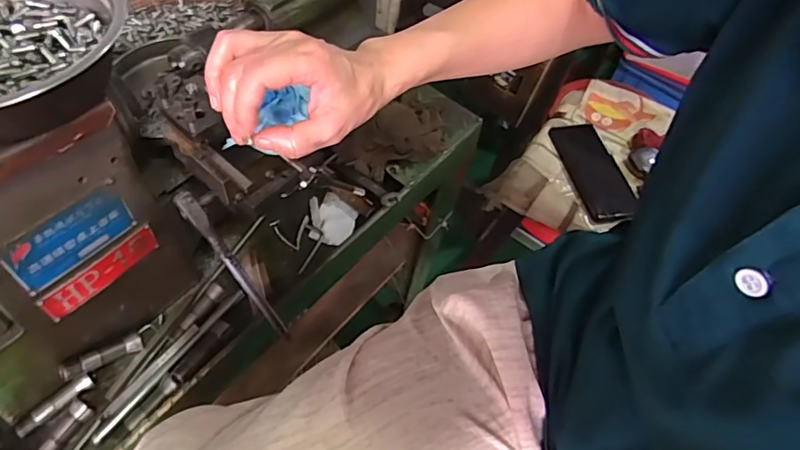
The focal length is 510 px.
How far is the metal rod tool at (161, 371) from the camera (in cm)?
53.4
